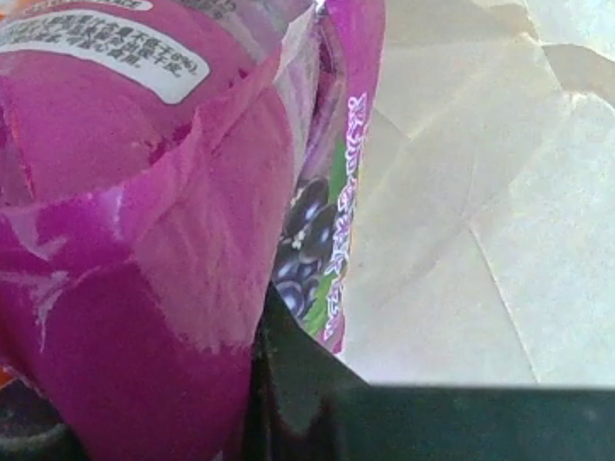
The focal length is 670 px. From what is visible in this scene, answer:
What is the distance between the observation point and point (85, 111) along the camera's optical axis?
7.8 cm

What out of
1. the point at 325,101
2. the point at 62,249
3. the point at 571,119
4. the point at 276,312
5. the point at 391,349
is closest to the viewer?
the point at 62,249

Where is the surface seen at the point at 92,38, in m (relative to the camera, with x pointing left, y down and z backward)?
(0.030, -0.027, -0.091)

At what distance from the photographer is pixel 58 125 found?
0.076 metres

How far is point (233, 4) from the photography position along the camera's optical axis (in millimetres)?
117

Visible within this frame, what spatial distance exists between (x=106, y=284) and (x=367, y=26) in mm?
110

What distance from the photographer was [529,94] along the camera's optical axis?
0.371 metres

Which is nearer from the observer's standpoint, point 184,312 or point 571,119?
point 184,312

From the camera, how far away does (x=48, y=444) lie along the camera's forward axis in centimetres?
6.4

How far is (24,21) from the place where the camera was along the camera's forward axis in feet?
0.320

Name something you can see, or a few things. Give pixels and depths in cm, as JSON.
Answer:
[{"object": "glossy magenta pouch", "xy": [138, 138], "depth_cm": 7.9}]

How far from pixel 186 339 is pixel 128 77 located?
0.035 metres

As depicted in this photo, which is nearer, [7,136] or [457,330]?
[7,136]

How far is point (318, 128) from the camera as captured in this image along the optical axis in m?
0.152

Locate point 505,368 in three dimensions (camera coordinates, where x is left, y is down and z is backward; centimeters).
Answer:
(-9.7, 6.8, -34.3)

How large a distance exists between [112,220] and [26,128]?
0.76 inches

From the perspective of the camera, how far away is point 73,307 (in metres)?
0.070

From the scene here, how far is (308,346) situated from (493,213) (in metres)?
0.269
